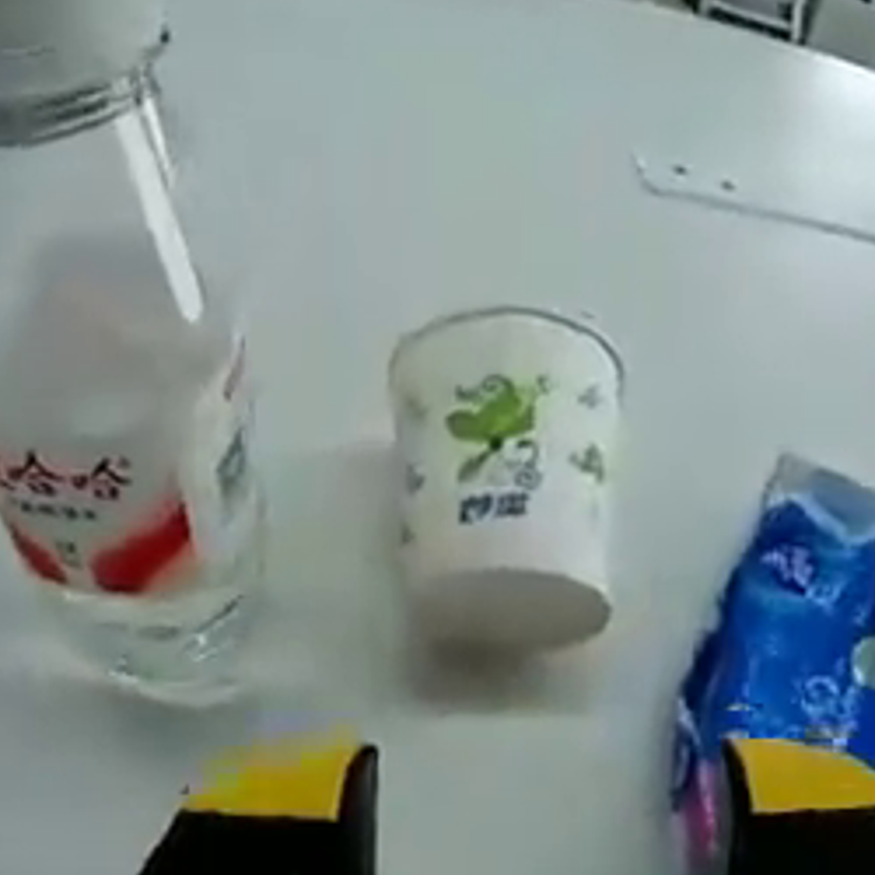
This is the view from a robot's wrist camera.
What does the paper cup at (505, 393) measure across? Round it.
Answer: 5 cm
